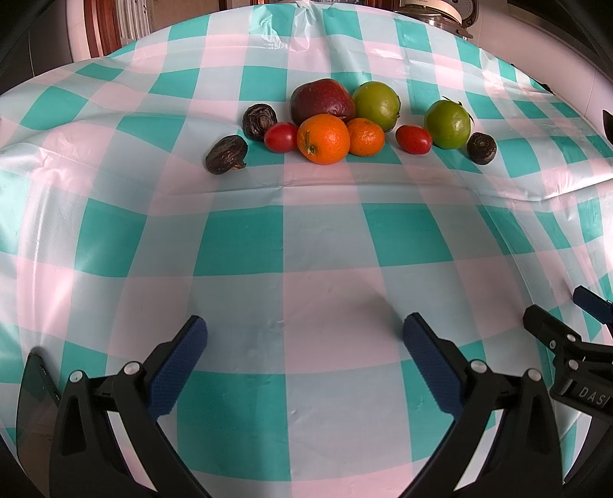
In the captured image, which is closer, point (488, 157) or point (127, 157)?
point (127, 157)

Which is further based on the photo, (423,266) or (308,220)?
(308,220)

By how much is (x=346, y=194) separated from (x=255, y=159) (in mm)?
94

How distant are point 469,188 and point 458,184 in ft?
0.046

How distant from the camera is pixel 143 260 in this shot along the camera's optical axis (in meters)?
0.139

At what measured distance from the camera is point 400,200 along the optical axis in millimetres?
171

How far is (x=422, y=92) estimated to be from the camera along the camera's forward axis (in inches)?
9.59

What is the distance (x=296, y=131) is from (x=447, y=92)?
257 millimetres

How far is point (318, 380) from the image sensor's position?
100 millimetres

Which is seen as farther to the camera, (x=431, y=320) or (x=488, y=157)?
(x=488, y=157)

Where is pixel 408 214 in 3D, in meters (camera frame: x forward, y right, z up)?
(0.163, 0.077, 0.029)

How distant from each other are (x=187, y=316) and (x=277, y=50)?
316mm

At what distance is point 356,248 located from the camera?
5.70 inches

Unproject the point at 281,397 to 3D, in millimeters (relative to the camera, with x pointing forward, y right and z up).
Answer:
(95, -11, -67)

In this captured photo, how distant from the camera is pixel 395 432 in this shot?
8.2 cm

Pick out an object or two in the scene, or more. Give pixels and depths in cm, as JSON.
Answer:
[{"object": "green tomato", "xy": [377, 104], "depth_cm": 20.3}, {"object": "dark red apple", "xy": [322, 101], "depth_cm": 18.6}, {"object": "bigger orange", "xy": [323, 139], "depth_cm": 16.9}, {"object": "cherry tomato", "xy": [281, 136], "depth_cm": 19.4}, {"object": "smaller orange", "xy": [365, 136], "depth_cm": 18.8}]

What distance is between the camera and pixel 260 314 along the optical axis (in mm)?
120

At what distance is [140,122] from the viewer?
13.5cm
